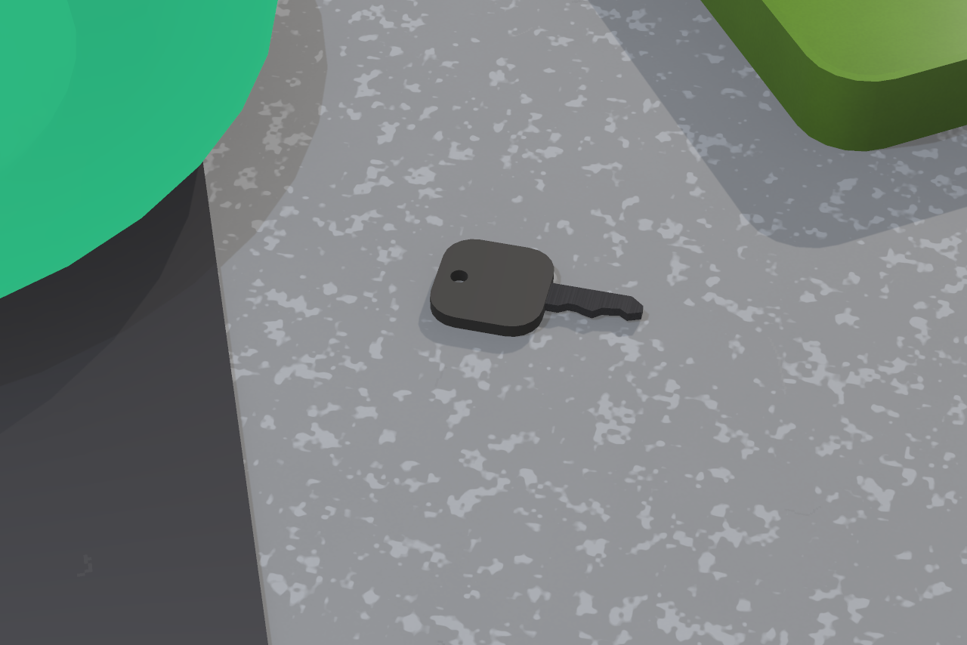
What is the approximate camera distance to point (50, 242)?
0.53m

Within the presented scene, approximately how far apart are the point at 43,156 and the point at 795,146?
0.585ft

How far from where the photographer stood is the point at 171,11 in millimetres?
591

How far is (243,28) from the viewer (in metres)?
0.57

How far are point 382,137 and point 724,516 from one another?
0.457 feet

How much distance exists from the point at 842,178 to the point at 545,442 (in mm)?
111

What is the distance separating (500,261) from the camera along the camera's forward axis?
0.55 metres

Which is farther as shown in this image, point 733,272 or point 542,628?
point 733,272

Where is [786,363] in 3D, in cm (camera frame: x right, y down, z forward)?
(6.7, 0.9, 52.9)

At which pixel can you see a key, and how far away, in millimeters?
[511,291], 539 millimeters

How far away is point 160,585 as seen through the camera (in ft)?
1.58

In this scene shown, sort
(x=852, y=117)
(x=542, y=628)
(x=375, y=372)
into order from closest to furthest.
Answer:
(x=542, y=628)
(x=375, y=372)
(x=852, y=117)

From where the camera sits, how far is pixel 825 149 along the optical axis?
57.8 centimetres

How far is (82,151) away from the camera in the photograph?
559mm

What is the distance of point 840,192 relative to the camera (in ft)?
1.86

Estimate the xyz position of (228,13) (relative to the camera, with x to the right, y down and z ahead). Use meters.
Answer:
(-0.062, -0.075, 0.582)

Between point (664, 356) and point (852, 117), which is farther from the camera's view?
point (852, 117)
